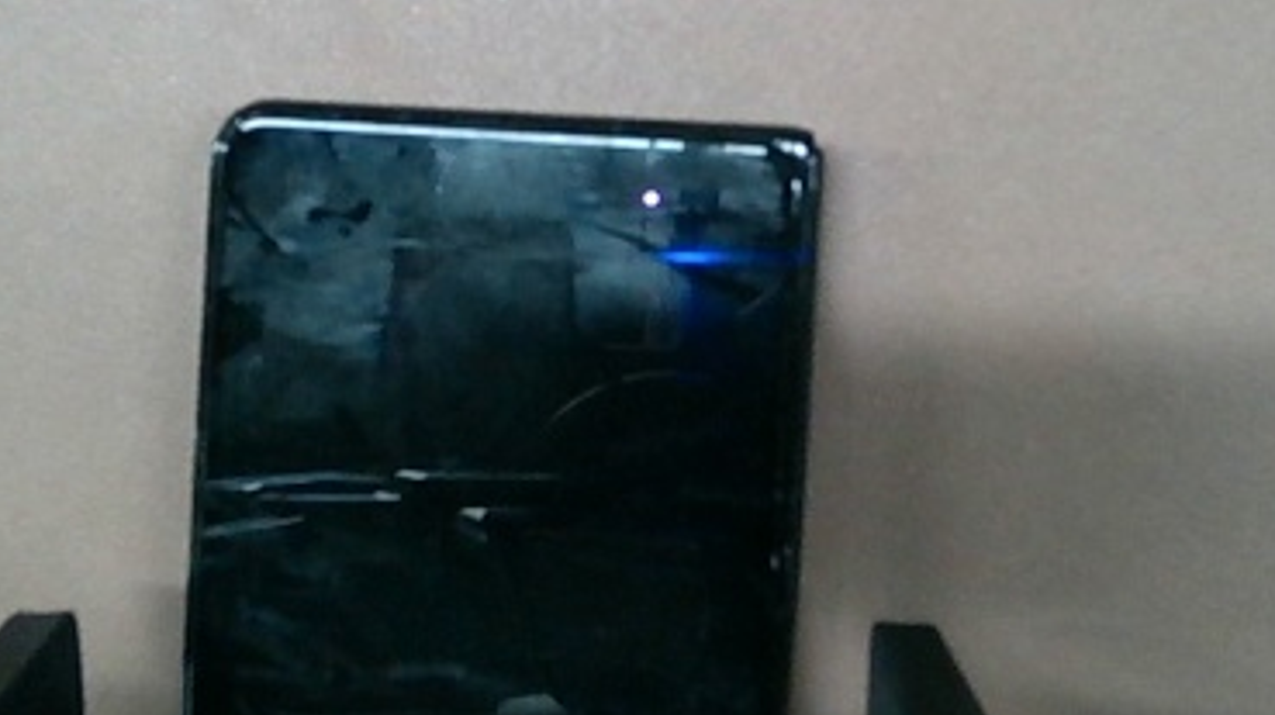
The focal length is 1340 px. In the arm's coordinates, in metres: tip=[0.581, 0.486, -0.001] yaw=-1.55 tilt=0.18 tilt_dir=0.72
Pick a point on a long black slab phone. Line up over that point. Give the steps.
Long black slab phone: at (488, 544)
Going straight down, the gripper lands at: (487, 654)
Offset right in the image ≈ 0.002 m
Offset up in the image ≈ 0.016 m
Image right, in the arm's axes = (cos(yaw), sin(yaw)) = (cos(-1.55), sin(-1.55)) = (0.021, -1.000)
Image up, in the arm's axes = (-sin(yaw), cos(yaw)) = (1.000, 0.021)
Move = offset right * image right + offset up * image up = 0.002 * (0.021, -1.000) + 0.016 * (1.000, 0.021) = (0.016, -0.002) m
Target = tip + move = (0.581, 0.486) + (0.016, -0.002) = (0.597, 0.484) m
Length of the move = sqrt(0.016^2 + (-0.002)^2) = 0.016 m
Lined up to begin with (within 0.02 m)? 0.016 < 0.02, so yes
